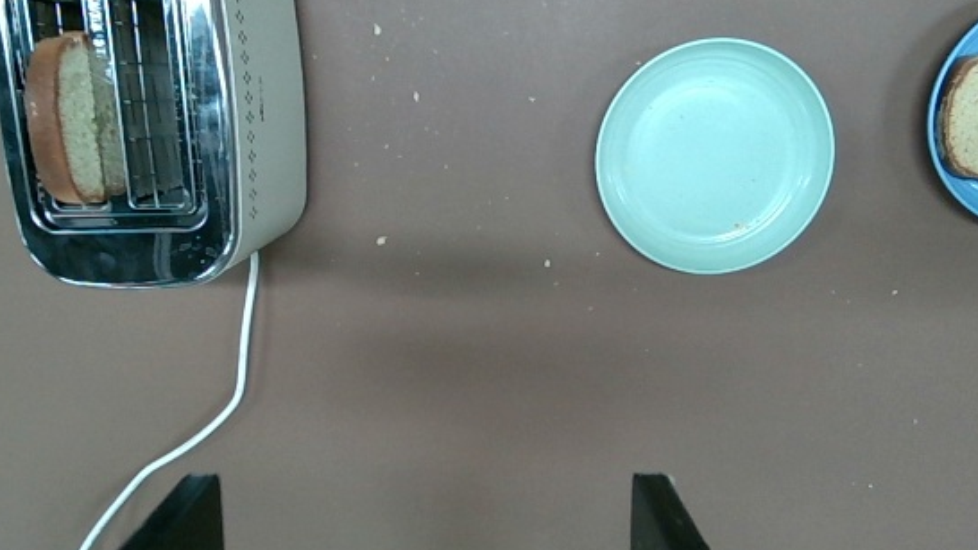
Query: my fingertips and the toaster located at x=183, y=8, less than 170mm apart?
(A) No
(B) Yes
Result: A
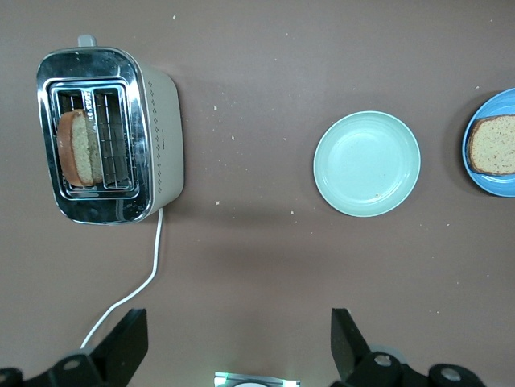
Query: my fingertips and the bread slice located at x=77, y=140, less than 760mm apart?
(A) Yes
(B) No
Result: A
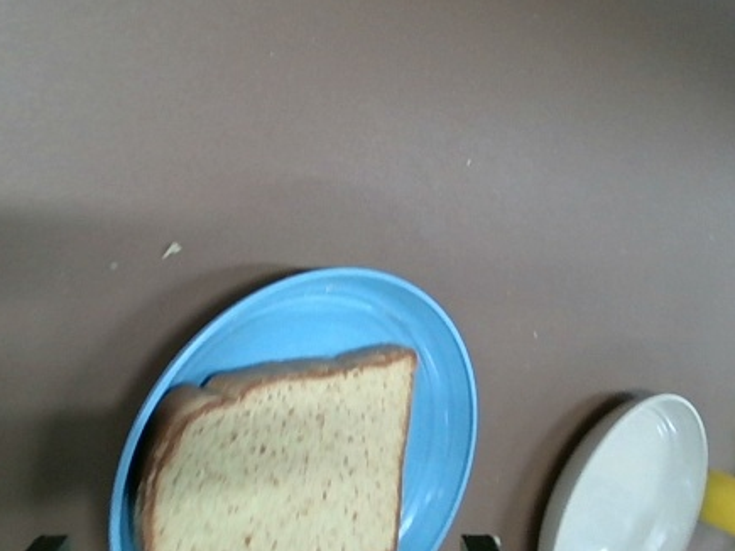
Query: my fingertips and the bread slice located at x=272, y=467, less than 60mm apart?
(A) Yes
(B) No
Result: B
